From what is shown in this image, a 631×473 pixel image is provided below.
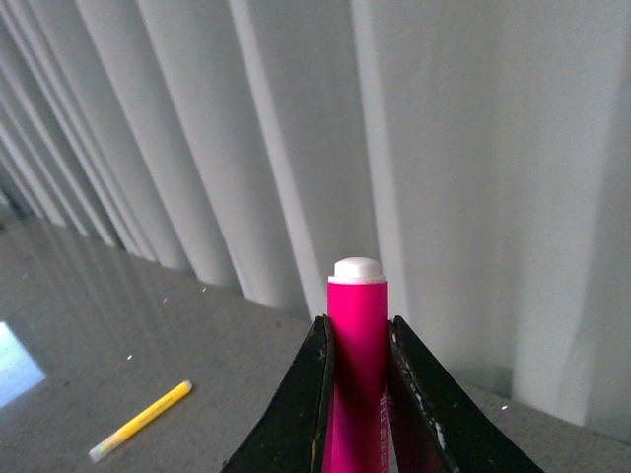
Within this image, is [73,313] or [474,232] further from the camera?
[73,313]

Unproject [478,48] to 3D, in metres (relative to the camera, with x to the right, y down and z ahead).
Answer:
(0.130, -0.154, 0.310)

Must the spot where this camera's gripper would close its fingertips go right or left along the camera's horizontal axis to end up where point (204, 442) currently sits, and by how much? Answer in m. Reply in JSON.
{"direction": "left", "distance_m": 0.140}

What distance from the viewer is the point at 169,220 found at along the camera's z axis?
0.771 m

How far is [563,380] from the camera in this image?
1.243 ft

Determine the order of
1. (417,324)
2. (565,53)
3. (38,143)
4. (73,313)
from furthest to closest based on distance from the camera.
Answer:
1. (38,143)
2. (73,313)
3. (417,324)
4. (565,53)

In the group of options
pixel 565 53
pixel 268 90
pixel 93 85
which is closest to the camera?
pixel 565 53

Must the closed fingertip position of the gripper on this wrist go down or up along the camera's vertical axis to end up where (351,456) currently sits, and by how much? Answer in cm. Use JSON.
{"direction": "down", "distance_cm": 2.9}

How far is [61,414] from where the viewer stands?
0.545 metres

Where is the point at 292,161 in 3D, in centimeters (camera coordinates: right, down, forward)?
(-2.7, -9.2, 45.2)

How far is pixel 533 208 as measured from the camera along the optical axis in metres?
0.324

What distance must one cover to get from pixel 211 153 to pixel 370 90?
287mm

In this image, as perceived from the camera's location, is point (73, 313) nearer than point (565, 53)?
No

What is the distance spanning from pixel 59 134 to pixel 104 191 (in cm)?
16.0

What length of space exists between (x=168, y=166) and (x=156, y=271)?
0.316 meters

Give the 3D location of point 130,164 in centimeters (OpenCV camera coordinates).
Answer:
(-34.6, -14.5, 73.0)

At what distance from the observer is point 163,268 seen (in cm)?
87.5

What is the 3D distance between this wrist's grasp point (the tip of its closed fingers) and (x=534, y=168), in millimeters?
279

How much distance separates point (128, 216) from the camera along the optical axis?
846 millimetres

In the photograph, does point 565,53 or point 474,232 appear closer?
point 565,53

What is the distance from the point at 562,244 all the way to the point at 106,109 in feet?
2.302

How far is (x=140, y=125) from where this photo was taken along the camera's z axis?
0.607 m

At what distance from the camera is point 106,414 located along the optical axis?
530 mm

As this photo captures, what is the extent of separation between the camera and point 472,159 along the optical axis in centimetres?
36.0

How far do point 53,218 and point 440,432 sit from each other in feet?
4.864

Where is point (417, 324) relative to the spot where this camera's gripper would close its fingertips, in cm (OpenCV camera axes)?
(11.3, 7.6, 36.4)

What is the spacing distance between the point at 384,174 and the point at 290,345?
32.3 centimetres
